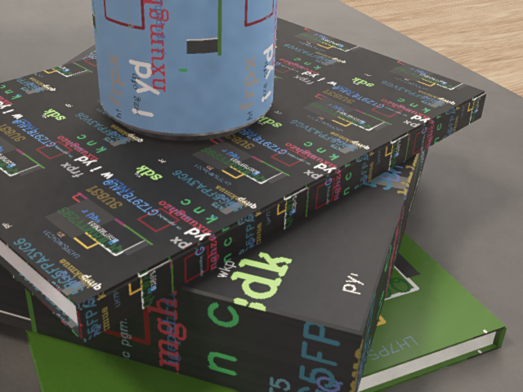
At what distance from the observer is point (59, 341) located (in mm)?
236

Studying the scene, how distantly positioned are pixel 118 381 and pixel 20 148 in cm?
8.7

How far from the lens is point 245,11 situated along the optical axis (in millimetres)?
234

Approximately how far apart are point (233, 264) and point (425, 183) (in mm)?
165

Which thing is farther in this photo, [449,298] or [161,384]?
[449,298]

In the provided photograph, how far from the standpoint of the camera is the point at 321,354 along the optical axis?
0.202 meters

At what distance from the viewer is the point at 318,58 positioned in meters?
0.327

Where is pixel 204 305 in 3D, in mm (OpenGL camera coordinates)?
(-16, -31, -206)

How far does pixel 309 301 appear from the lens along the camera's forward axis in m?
0.203

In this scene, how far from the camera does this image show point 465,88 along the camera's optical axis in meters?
0.304

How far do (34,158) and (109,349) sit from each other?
68mm

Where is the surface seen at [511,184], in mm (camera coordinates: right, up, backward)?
(123, 5, -354)

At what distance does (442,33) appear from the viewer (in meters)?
3.116

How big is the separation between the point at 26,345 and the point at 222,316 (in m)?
0.084

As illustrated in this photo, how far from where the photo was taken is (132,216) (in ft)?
0.701

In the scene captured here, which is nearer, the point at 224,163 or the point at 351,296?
the point at 351,296

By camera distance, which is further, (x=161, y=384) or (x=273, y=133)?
(x=273, y=133)
